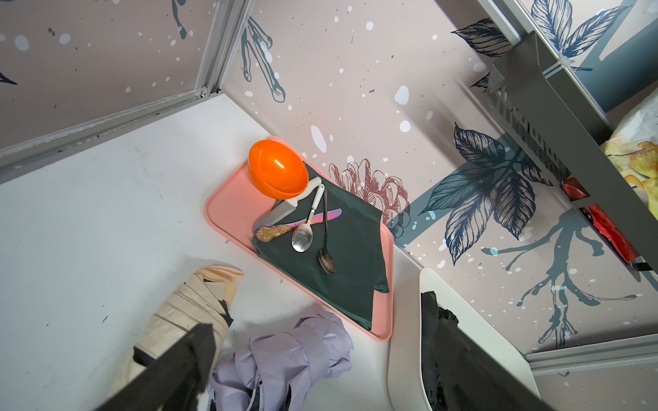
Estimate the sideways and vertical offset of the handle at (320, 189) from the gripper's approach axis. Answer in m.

Move 0.009 m left and 0.119 m down.

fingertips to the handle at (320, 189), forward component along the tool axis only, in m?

Roughly 0.400 m ahead of the tips.

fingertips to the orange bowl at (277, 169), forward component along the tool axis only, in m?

Roughly 0.344 m ahead of the tips.

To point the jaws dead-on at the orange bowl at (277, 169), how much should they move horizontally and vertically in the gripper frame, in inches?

Shift 3.4 in left and 2.2 in down.

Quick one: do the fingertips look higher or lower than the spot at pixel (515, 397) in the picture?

In the picture, the fingertips appear higher than the spot at pixel (515, 397).

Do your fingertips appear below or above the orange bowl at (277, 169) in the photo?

The fingertips appear below the orange bowl at (277, 169) in the photo.

